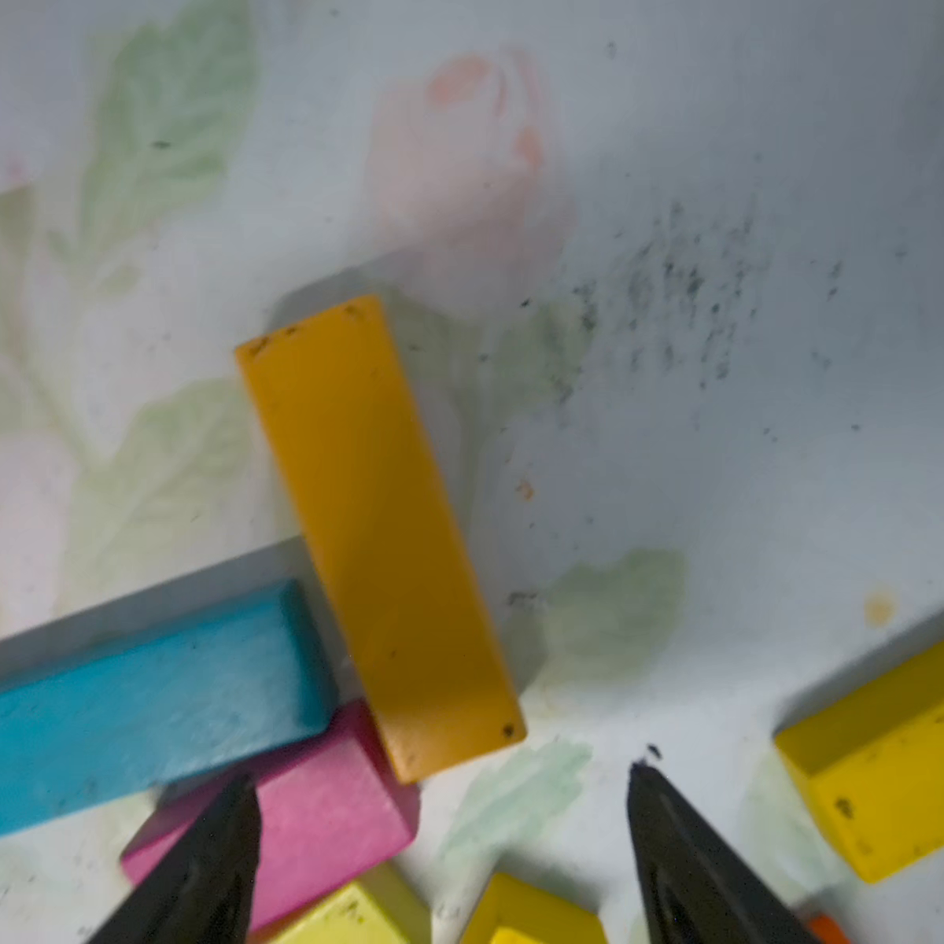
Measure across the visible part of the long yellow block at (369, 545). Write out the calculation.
True size ≈ 2.9 cm
Edges: (314, 566), (451, 515)
Apparent size = sqrt((451 - 314)^2 + (566 - 515)^2) = 146 px
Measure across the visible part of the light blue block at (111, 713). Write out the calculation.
True size ≈ 3.0 cm
Edges: (90, 650), (138, 791)
Apparent size = sqrt((138 - 90)^2 + (791 - 650)^2) = 149 px
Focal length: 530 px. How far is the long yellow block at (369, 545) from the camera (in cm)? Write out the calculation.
Distance from the camera = focal length * true size / apparent size = 530 * 2.9 / 146 = 10.5 cm
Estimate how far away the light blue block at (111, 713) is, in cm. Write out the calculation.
Distance from the camera = focal length * true size / apparent size = 530 * 3.0 / 149 = 10.7 cm
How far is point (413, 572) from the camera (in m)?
0.106
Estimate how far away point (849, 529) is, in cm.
12.0
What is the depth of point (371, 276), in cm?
11.3
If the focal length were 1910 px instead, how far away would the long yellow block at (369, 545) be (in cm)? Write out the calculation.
Distance from the camera = focal length * true size / apparent size = 1910 * 2.9 / 146 = 37.9 cm
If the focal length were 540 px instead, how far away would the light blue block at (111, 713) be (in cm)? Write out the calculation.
Distance from the camera = focal length * true size / apparent size = 540 * 3.0 / 149 = 10.9 cm
